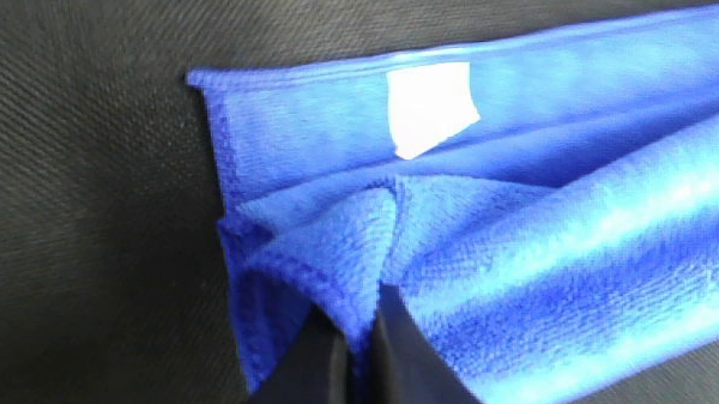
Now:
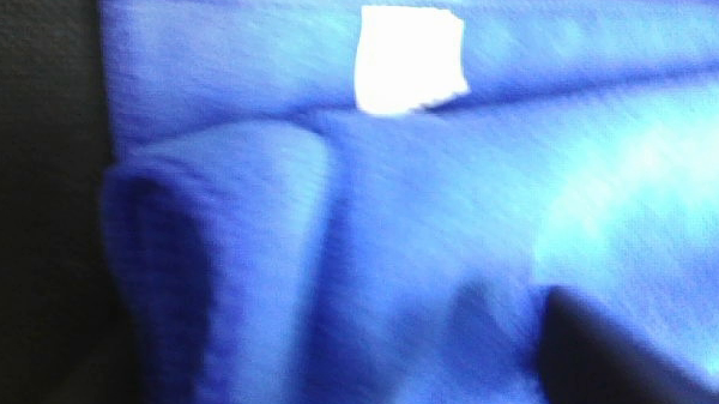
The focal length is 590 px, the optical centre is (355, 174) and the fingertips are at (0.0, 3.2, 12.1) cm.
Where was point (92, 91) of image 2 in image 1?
[206, 161]
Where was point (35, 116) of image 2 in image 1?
[170, 183]
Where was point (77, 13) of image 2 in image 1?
[192, 109]
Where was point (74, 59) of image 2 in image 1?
[192, 140]
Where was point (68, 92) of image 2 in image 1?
[190, 163]
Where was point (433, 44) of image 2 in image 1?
[450, 89]
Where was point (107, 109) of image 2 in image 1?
[217, 174]
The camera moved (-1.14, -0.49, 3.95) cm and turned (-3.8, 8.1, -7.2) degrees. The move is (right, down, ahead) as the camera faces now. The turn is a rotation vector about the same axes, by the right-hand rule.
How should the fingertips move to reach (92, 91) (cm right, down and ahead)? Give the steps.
Same point in image 1: (206, 161)
Lens distortion: small
Without the rotation = (206, 161) rotated by (3.8, -8.1, 7.2) degrees = (118, 95)
Parallax in x = 118 - 92 = 26 px
Pixels from centre = 118 - 355 = -237 px
Depth = (focal length * move right - pixels from centre * move ahead) / parallax = (590 * (-1.14) - (-237) * 3.95) / 26 = (-672.6 - (-936.15)) / 26 = 263.55 / 26 = 10.1 cm
Right of the camera = (x - centre x) * depth / focal length = (92 - 355) * 10.1 / 590 = -4.5 cm
Down from the camera = (y - centre y) * depth / focal length = (91 - 174) * 10.1 / 590 = -1.4 cm
Offset = (right, down, depth) - fingertips = (-4.5, -1.4, 10.1) - (0.0, 3.2, 12.1) = (-4.5, -4.6, -2.0) cm
If I closed now, would that point be between the fingertips? no
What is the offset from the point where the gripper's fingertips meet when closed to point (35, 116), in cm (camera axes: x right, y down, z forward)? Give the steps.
Same point in image 1: (170, 183)
Lens distortion: small
Without the rotation = (170, 183) rotated by (3.8, -8.1, 7.2) degrees = (76, 113)
Parallax in x = 76 - 35 = 41 px
Pixels from centre = 76 - 355 = -279 px
Depth = (focal length * move right - pixels from centre * move ahead) / parallax = (590 * (-1.14) - (-279) * 3.95) / 41 = (-672.6 - (-1102.05)) / 41 = 429.45 / 41 = 10.5 cm
Right of the camera = (x - centre x) * depth / focal length = (35 - 355) * 10.5 / 590 = -5.7 cm
Down from the camera = (y - centre y) * depth / focal length = (116 - 174) * 10.5 / 590 = -1.0 cm
Offset = (right, down, depth) - fingertips = (-5.7, -1.0, 10.5) - (0.0, 3.2, 12.1) = (-5.7, -4.2, -1.6) cm
If I closed now, would that point be between the fingertips? no
